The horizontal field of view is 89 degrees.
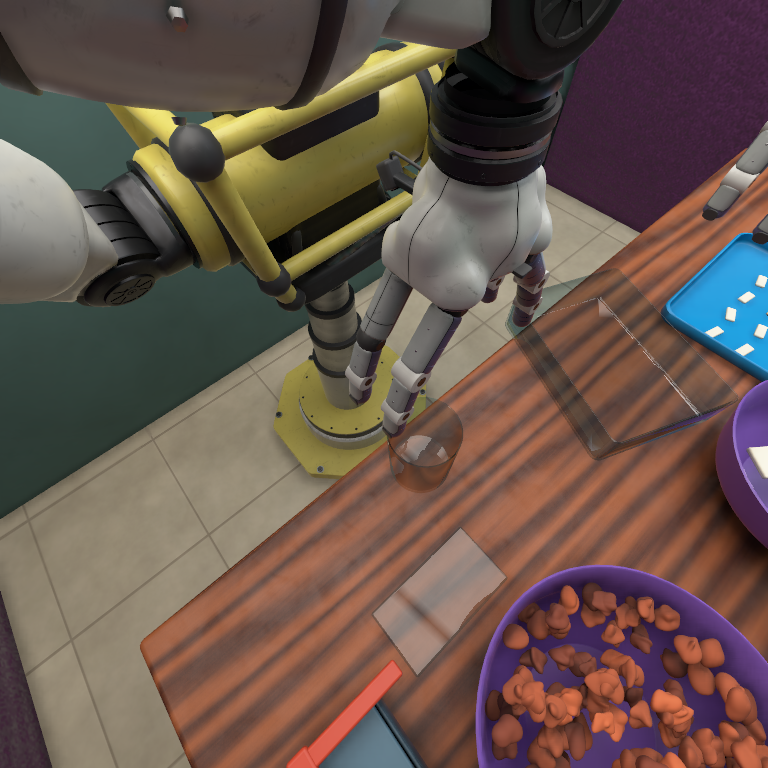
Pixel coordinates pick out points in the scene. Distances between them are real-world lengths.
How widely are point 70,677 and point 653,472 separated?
61.51 inches

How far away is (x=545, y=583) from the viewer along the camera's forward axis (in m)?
0.415

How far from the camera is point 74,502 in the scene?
1.358 metres

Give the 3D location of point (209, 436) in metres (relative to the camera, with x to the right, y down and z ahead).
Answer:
(-0.661, 0.199, 1.472)

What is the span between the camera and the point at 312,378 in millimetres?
1403

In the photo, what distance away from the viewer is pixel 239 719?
18.24 inches

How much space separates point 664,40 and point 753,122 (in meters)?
0.464

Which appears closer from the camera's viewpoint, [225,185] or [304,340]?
[225,185]

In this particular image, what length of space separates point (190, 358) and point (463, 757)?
4.498 feet

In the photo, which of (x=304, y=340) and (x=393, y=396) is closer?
(x=393, y=396)

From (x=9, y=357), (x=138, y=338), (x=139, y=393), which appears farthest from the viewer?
(x=139, y=393)

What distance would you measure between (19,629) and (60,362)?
0.816 m

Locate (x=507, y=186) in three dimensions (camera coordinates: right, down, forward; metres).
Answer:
(0.085, -0.136, 0.267)

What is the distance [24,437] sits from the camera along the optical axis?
1.197 m

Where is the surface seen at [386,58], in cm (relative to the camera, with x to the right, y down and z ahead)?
(0.3, -41.4, 49.5)

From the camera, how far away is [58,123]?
2.612ft

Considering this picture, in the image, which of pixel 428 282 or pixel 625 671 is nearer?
pixel 428 282

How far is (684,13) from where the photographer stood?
1.425 meters

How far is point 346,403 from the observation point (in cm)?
129.6

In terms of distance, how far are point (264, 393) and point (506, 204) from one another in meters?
1.418

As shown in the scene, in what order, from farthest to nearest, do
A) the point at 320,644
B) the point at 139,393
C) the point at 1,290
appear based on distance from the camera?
the point at 139,393, the point at 320,644, the point at 1,290

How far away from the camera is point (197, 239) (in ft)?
1.725

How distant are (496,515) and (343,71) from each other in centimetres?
55.7
